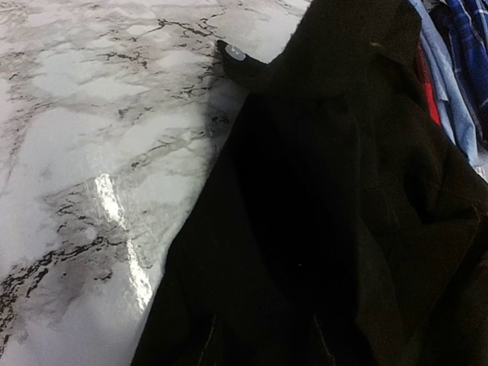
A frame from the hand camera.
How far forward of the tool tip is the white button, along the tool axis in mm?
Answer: 85
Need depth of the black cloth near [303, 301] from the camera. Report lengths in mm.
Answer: 105
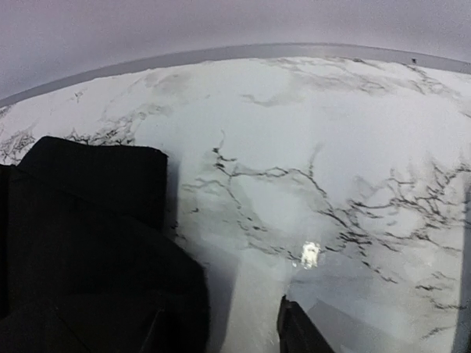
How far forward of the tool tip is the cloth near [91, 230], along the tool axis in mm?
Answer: 49
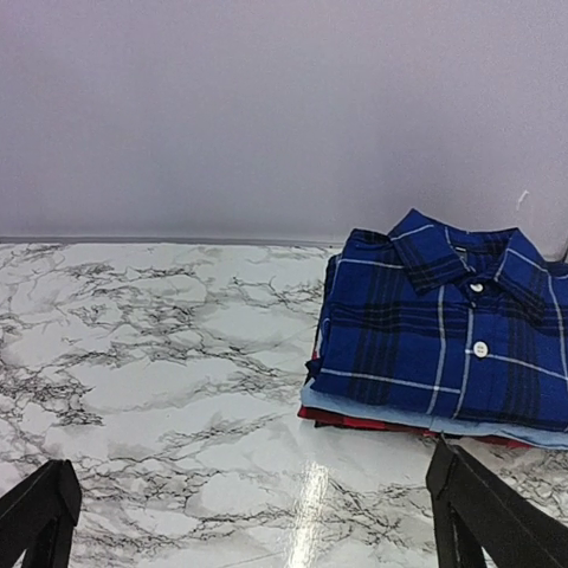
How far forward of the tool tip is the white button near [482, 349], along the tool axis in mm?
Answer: 165
